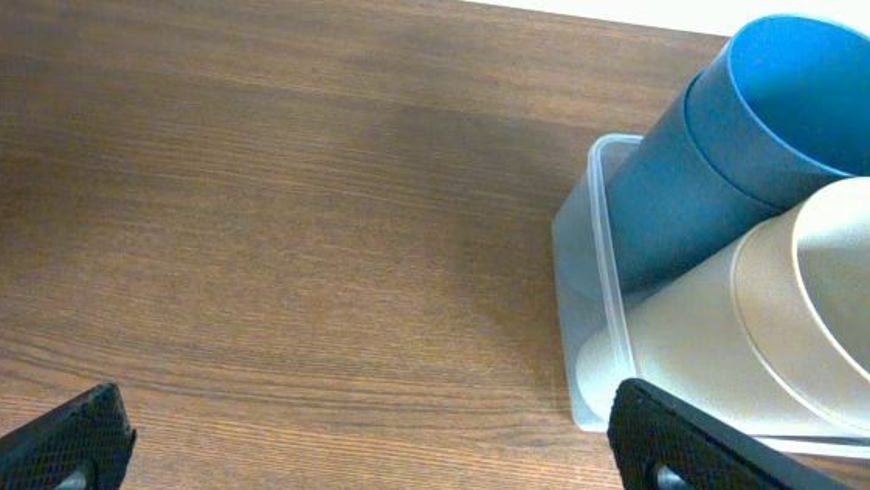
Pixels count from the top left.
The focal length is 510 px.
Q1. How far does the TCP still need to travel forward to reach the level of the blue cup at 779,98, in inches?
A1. 7.5 in

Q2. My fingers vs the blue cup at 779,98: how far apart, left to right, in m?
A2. 0.208 m right

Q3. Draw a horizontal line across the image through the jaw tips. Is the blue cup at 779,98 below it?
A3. no

